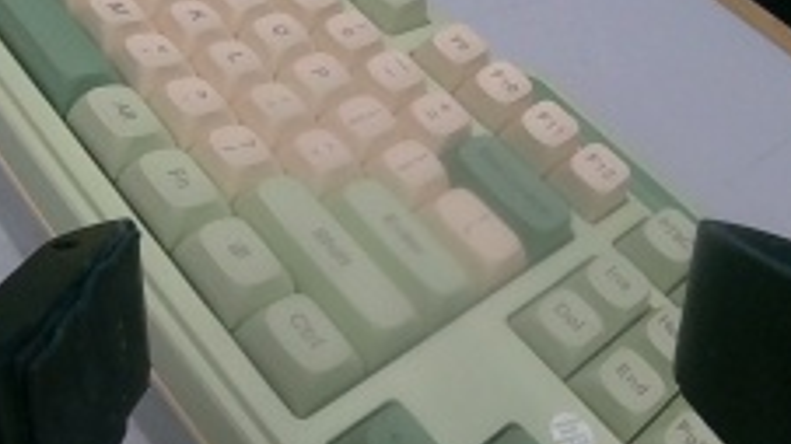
Teleop here, how wide is the Ctrl key at (295, 340) so I can set the jaws in m?
About 0.017 m, judging by the image.
